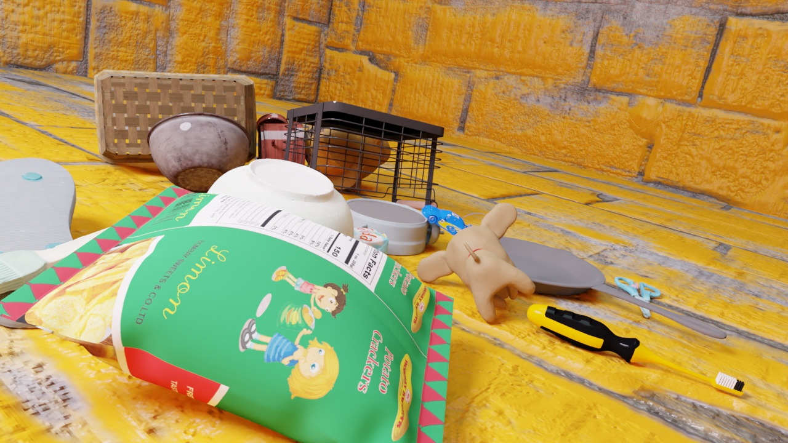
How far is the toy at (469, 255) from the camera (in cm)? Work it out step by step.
Opposite edges: (418, 277), (515, 207)
Physical size across the view ≈ 12.6 cm
Size in pixels = √((515 - 418)² + (277 - 207)²) = 120 px
Focal length ≈ 560 px
Distance from the camera = focal length × physical size / size in pixels = 560 × 12.6 / 120 = 58.8 cm
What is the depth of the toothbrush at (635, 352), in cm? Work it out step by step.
Opposite edges: (527, 309), (742, 395)
Physical size across the view ≈ 21.8 cm
Size in pixels = √((742 - 527)² + (395 - 309)²) = 232 px
Distance from the camera = focal length × physical size / size in pixels = 560 × 21.8 / 232 = 52.6 cm
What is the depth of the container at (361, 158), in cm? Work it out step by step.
Opposite edges: (286, 135), (435, 165)
Physical size across the view ≈ 23.7 cm
Size in pixels = √((435 - 286)² + (165 - 135)²) = 152 px
Distance from the camera = focal length × physical size / size in pixels = 560 × 23.7 / 152 = 87.3 cm
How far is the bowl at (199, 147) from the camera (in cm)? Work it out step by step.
Opposite edges: (148, 145), (250, 145)
Physical size across the view ≈ 14.9 cm
Size in pixels = 250 - 148 = 102 px
Distance from the camera = focal length × physical size / size in pixels = 560 × 14.9 / 102 = 81.8 cm
